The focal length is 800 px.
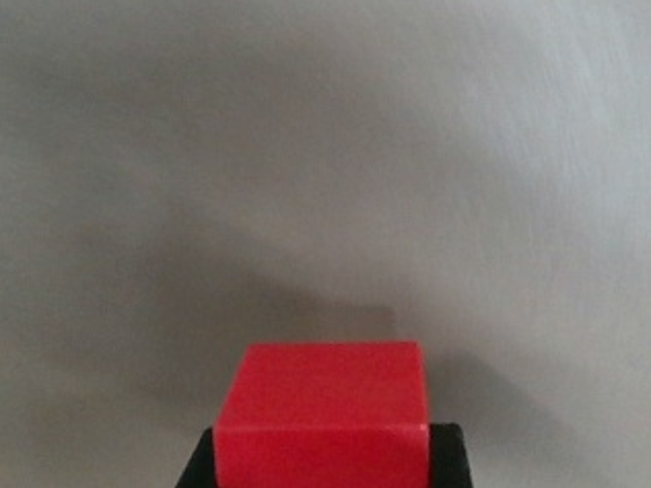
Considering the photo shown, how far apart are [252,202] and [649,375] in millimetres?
94

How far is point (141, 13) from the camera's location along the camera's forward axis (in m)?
0.162

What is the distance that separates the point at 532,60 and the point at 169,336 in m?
0.097

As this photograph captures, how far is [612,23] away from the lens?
0.506 feet

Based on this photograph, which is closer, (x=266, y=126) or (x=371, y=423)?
(x=371, y=423)

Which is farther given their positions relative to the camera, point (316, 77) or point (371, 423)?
point (316, 77)

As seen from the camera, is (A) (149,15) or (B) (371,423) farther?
(A) (149,15)

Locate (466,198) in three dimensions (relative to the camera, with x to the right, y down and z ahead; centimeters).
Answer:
(3.0, -1.0, 16.6)

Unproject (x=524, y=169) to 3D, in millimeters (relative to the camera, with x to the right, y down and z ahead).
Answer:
(41, -15, 163)

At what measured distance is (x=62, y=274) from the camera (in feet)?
0.582

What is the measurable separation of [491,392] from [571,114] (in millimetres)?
63

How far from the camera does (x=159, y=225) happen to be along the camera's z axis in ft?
0.567

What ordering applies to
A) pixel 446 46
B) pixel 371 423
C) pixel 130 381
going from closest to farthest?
1. pixel 371 423
2. pixel 446 46
3. pixel 130 381

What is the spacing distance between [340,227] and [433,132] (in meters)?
0.028

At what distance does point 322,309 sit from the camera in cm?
17.4

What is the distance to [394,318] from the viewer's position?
0.569ft

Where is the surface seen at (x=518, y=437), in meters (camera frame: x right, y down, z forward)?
(0.043, 0.043, 0.178)

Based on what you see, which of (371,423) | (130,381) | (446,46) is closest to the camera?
(371,423)

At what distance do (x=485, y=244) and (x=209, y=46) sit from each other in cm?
7.1

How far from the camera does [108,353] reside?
0.594 feet

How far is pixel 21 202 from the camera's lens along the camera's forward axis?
0.174 m

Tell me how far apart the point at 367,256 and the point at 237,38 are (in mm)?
53

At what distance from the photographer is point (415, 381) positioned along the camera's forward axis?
14.6 cm
